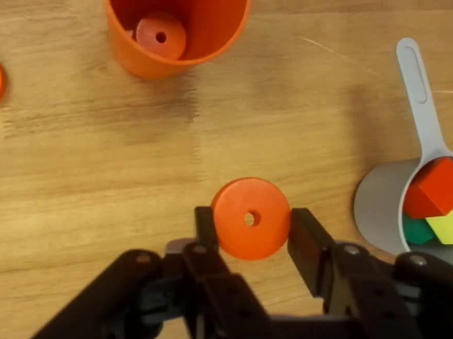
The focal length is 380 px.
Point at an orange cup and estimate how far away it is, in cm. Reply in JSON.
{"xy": [212, 18], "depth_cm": 23.9}
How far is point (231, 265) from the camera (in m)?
0.30
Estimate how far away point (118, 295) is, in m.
0.10
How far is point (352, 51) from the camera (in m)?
0.32
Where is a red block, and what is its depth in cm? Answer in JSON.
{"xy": [442, 184], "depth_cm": 25.9}
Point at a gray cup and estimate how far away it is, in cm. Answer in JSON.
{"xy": [384, 184], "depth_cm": 29.0}
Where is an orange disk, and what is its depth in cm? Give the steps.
Position in the image: (249, 195)
Edges: (246, 178), (259, 259)
Span in the image = sqrt((259 - 246)^2 + (259 - 178)^2) = 82 px
Physical span ≈ 3.6 cm
Depth = focal length * physical span / span in the image = 380 * 3.6 / 82 = 16.7 cm
